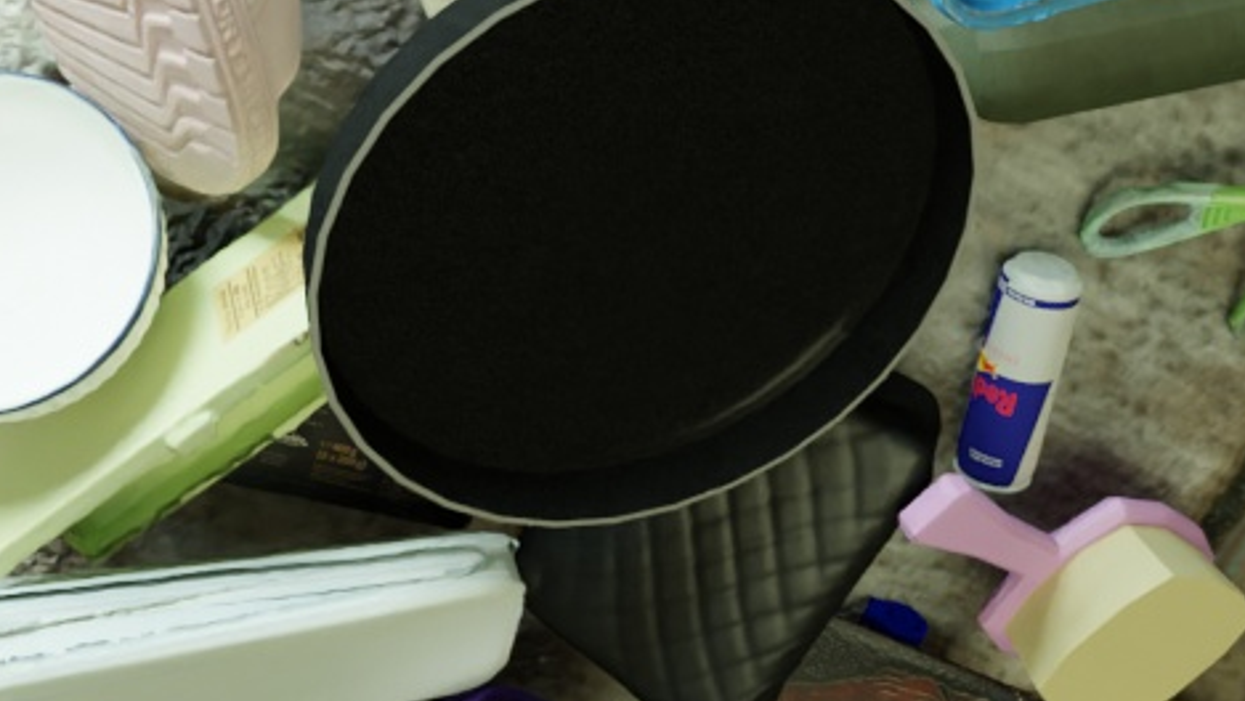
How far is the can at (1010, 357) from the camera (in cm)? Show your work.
Endpoints: (1047, 250), (986, 492)
Physical size ≈ 9.8 cm
Size in the image = sqrt((1047 - 986)^2 + (492 - 250)^2) = 250 px
Focal length ≈ 2440 px
Distance = focal length * physical size / size in the image = 2440 * 9.8 / 250 = 95.6 cm
